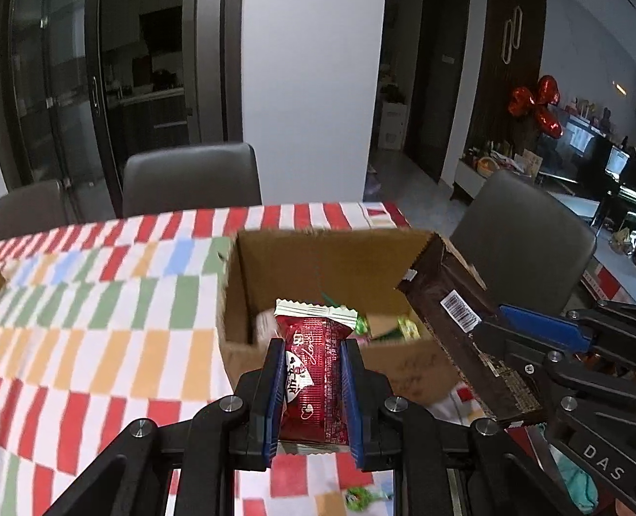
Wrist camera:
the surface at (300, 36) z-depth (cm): 100.3
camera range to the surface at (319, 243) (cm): 31.9
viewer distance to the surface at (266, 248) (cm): 31.5
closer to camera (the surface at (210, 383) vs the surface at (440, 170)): surface at (210, 383)
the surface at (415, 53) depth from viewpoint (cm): 271.1
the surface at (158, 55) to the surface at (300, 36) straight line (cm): 275.9
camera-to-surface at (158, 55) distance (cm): 254.4
